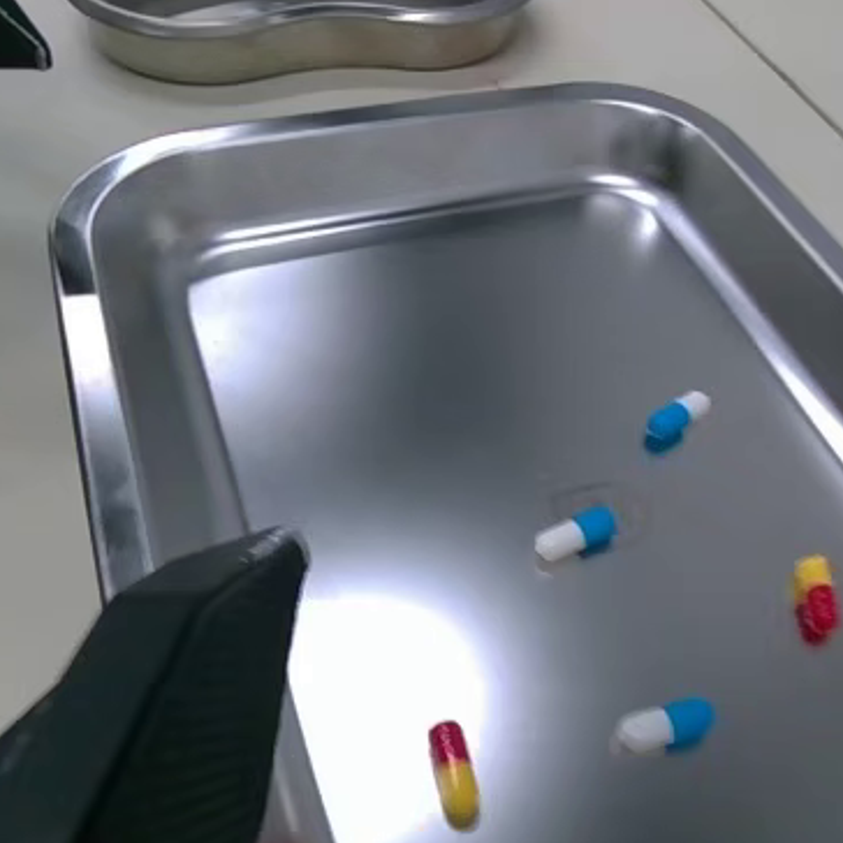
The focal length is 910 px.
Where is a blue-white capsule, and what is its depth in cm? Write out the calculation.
Pixel: (670, 728)
Edges: (615, 740), (712, 716)
Size in the image = √((712 - 615)² + (740 - 716)²) = 100 px
Actual size ≈ 2.2 cm
Distance = focal length × actual size / size in the image = 910 × 2.2 / 100 = 20.0 cm
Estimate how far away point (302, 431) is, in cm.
23.7
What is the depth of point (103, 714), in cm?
6.2
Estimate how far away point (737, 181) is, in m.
0.285
